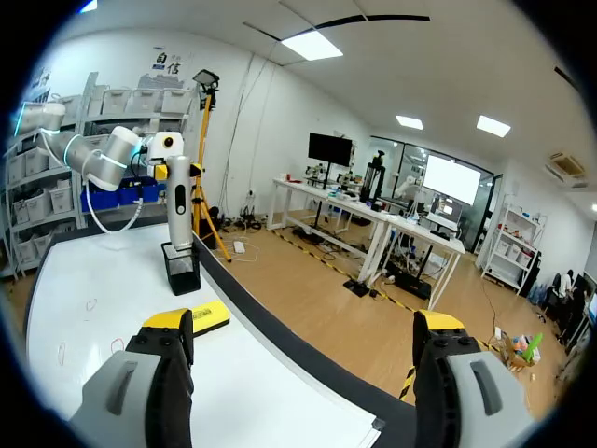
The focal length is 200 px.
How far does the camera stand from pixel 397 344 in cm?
118.9

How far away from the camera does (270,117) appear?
2.700 m

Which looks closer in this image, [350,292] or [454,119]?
[350,292]

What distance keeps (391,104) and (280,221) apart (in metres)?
3.156

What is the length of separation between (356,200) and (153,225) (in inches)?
74.84

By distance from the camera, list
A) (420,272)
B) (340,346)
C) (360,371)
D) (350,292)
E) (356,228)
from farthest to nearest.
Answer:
1. (356,228)
2. (420,272)
3. (350,292)
4. (340,346)
5. (360,371)

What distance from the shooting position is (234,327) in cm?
32.6

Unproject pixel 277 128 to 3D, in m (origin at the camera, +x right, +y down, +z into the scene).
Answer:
(-0.420, -1.624, 2.893)

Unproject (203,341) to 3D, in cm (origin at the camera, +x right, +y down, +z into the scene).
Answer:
(-17.5, 19.9, 27.3)

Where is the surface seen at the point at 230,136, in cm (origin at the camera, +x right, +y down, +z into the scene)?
(-100.1, -126.4, 238.1)

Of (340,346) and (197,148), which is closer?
(340,346)

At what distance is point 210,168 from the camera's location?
2338mm

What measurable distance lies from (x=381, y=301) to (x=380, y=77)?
119.41 inches

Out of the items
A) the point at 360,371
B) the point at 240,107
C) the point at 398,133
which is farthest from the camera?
the point at 398,133

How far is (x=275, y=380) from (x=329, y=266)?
1987 millimetres

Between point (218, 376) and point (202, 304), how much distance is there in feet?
0.481

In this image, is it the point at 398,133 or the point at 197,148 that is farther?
the point at 398,133

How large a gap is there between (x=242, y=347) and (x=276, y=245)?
2122 millimetres

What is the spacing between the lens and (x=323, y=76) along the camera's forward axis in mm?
2594

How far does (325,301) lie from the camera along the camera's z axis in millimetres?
1612

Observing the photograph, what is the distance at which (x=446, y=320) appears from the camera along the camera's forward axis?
0.255 feet

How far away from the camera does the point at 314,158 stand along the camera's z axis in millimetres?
2578

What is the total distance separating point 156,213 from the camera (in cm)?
180.8
